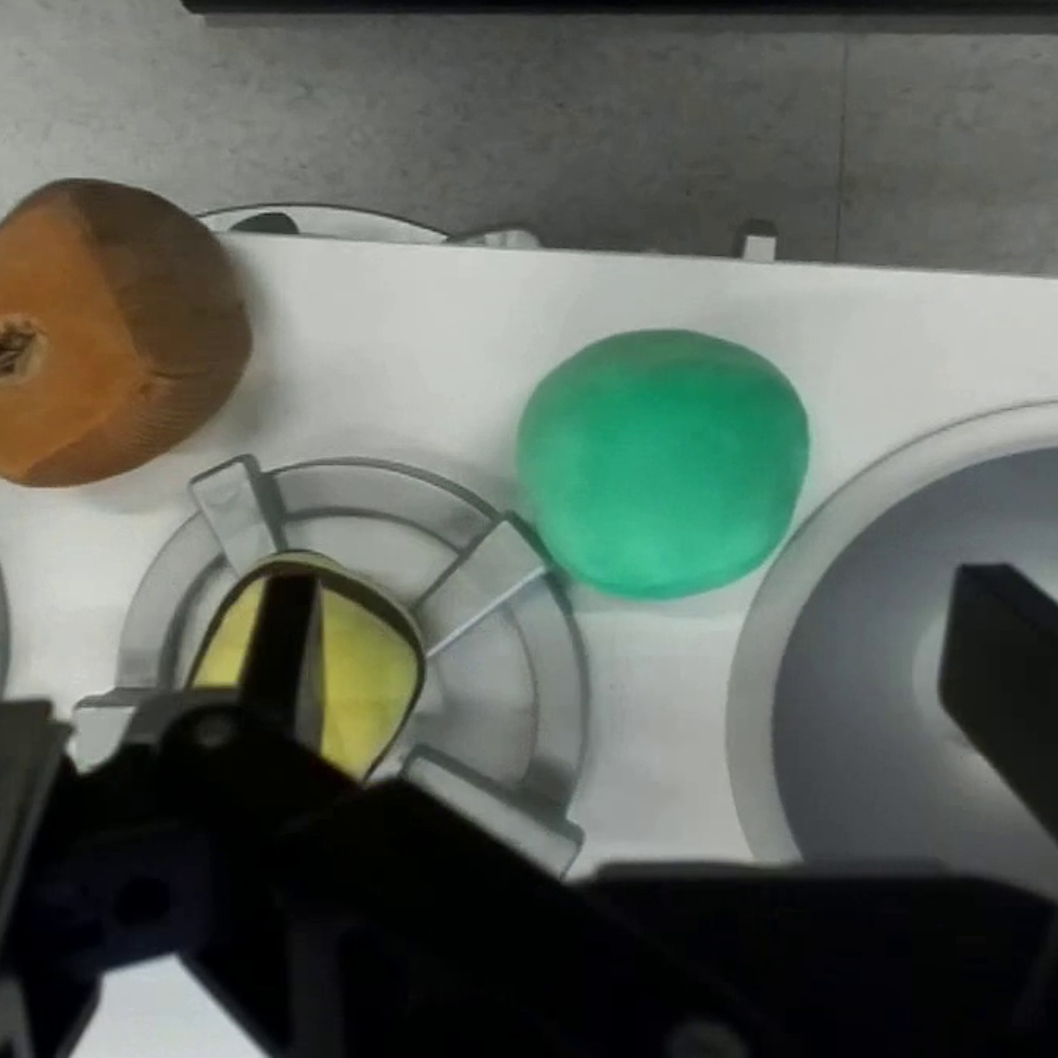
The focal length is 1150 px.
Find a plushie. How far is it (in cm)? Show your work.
Location: (662, 462)
Edge pixels: (516, 465), (807, 465)
Apparent size = 807 − 516 = 291 px
Real size ≈ 6.7 cm
Depth = focal length × real size ÷ apparent size = 1150 × 6.7 ÷ 291 = 26.5 cm
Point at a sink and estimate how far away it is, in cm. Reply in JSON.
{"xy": [865, 634], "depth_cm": 30.0}
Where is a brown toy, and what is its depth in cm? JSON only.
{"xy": [79, 341], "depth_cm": 28.1}
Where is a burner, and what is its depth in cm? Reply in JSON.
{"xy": [483, 584], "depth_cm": 29.6}
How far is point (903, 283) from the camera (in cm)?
29.5
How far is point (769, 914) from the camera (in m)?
0.09
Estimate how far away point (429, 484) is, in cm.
31.3
